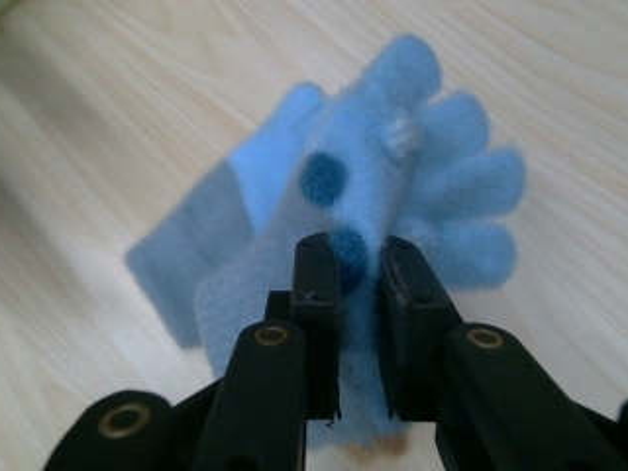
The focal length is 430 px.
[INFO] sensor-to-point column 277, row 273 distance: 9.4 cm
[INFO] distant one of point column 46, row 360, the dotted glove at column 385, row 187: point column 46, row 360
[INFO] front-most of point column 326, row 397, point column 523, row 232: point column 326, row 397
[INFO] point column 320, row 99 depth from viewpoint: 20.8 cm
